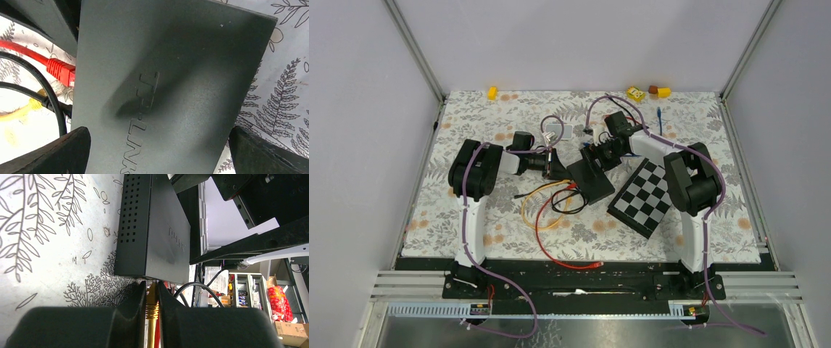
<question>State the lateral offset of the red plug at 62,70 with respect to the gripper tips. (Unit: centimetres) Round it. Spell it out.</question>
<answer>seven centimetres to the left</answer>
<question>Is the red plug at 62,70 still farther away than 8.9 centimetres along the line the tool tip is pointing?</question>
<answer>nope</answer>
